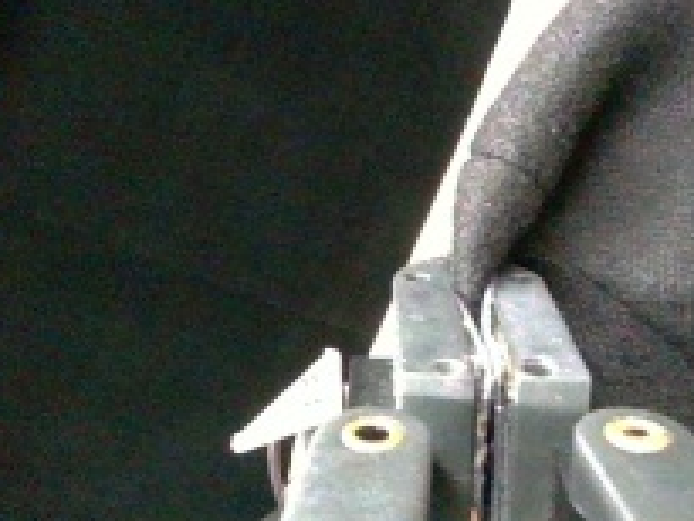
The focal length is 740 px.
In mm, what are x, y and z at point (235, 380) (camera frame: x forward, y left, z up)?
(1423, 210, -230)

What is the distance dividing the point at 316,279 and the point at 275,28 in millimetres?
464

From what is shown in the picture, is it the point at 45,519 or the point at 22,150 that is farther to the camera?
the point at 45,519

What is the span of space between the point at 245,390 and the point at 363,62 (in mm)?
659

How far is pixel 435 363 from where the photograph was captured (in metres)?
0.09

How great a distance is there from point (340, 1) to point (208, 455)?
0.89 metres

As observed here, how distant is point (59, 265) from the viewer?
123.6 cm

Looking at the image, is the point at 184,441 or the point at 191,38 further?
the point at 184,441

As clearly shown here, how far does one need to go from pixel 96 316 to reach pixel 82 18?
0.48 meters

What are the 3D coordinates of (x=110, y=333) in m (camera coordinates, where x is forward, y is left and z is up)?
(1.301, 0.406, -0.126)

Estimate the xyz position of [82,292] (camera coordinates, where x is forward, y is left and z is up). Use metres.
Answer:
(1.263, 0.438, -0.054)

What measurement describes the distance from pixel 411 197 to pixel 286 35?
15.62 inches

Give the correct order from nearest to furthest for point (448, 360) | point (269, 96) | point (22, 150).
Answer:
1. point (448, 360)
2. point (22, 150)
3. point (269, 96)

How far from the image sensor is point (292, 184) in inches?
53.42

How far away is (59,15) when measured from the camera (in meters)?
1.13

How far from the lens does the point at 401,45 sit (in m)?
1.37

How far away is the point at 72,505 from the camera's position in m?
1.37

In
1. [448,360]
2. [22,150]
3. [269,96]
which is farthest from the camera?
[269,96]

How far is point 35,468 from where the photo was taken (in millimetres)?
1322

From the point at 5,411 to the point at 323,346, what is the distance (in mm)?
572

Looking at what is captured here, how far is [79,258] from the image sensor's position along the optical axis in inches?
49.02

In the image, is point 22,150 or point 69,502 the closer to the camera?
point 22,150

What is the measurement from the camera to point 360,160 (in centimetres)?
139.7
